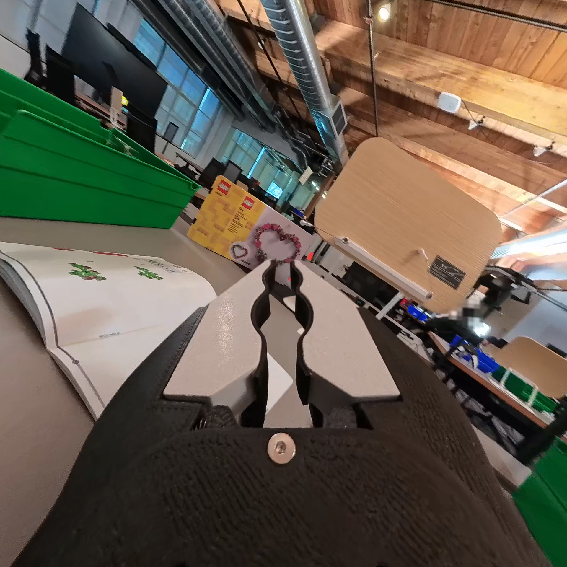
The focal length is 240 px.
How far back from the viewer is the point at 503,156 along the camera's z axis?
3.513 m

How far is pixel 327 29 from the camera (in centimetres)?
334.5

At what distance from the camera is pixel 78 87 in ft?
15.189

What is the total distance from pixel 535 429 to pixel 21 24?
8065 millimetres

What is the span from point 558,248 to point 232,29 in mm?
6818

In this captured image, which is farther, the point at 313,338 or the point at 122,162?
the point at 122,162

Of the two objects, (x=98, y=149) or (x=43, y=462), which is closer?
(x=43, y=462)

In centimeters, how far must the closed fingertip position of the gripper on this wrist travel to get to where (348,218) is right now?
35.2

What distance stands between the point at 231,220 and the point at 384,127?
4.935 meters

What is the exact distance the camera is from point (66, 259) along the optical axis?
208 mm

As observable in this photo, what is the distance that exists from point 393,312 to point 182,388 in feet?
12.078

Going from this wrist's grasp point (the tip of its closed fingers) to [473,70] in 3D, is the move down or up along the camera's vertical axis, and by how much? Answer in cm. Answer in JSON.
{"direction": "up", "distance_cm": 238.1}

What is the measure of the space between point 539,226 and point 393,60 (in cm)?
393.7

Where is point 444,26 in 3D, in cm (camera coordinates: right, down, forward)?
(171.6, -274.0, 253.8)

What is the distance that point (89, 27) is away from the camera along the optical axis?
3.806 m

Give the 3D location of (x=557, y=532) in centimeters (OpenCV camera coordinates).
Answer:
(29.6, 26.9, 25.7)

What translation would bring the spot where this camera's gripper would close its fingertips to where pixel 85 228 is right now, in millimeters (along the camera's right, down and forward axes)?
(-245, -54, 142)

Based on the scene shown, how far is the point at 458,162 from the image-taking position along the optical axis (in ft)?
12.317

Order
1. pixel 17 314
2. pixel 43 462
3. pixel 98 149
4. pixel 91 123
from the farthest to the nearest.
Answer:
1. pixel 91 123
2. pixel 98 149
3. pixel 17 314
4. pixel 43 462

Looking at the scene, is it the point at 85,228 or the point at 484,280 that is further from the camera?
the point at 484,280

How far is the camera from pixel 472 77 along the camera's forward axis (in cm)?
267.1

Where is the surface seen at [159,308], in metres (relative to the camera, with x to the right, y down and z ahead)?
(-0.119, 0.024, 0.228)

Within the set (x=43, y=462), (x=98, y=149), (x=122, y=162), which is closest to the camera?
(x=43, y=462)

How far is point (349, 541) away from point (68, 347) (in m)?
0.192

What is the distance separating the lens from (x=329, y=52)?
10.957 feet

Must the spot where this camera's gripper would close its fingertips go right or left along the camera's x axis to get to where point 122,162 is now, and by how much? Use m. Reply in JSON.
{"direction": "left", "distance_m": 0.192}

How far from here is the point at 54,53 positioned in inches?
89.36
